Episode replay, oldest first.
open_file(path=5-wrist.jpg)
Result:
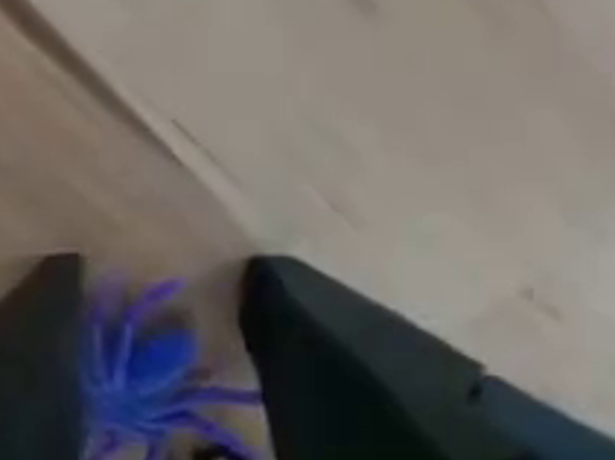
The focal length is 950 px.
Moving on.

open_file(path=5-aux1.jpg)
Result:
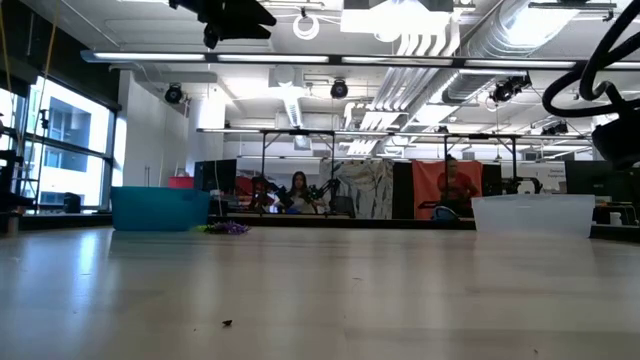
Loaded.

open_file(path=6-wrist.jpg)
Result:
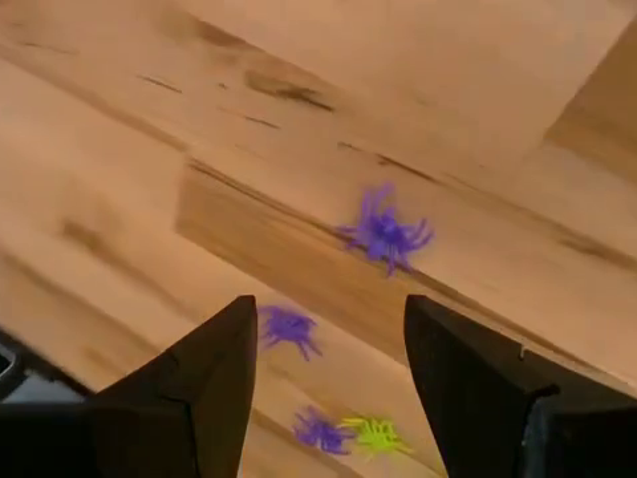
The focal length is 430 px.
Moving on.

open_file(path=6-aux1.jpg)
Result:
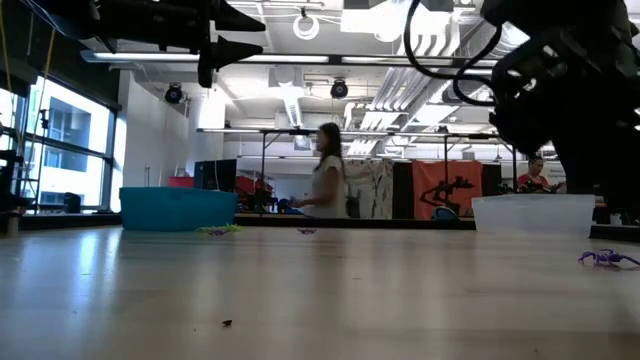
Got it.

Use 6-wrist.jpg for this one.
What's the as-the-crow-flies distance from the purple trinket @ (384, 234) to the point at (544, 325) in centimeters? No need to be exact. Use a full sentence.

As the crow flies, the purple trinket @ (384, 234) to the point at (544, 325) is 6 cm.

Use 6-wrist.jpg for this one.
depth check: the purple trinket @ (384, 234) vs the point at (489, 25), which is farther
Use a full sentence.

Between the purple trinket @ (384, 234) and the point at (489, 25), the object deeper in the scene is the purple trinket @ (384, 234).

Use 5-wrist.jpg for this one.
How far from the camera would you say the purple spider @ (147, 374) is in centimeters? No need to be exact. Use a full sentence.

The scene depth at the purple spider @ (147, 374) is 11 cm.

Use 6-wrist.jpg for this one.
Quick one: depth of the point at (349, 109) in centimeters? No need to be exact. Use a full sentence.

The range from the camera to the point at (349, 109) is 13 cm.

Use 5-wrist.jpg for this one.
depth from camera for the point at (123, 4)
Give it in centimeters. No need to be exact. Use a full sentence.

The photo places the point at (123, 4) at a depth of 9 cm.

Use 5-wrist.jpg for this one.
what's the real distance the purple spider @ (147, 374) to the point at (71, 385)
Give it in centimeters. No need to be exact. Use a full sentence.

The estimated distance from the point at (71, 385) to the purple spider @ (147, 374) is 3 cm.

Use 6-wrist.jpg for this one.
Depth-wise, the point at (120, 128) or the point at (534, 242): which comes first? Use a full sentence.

In the comparison between the point at (120, 128) and the point at (534, 242), the closer to the camera is the point at (534, 242).

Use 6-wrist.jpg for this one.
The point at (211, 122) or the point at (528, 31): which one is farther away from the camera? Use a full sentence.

Between the point at (528, 31) and the point at (211, 122), the one that lies farther from the camera is the point at (211, 122).

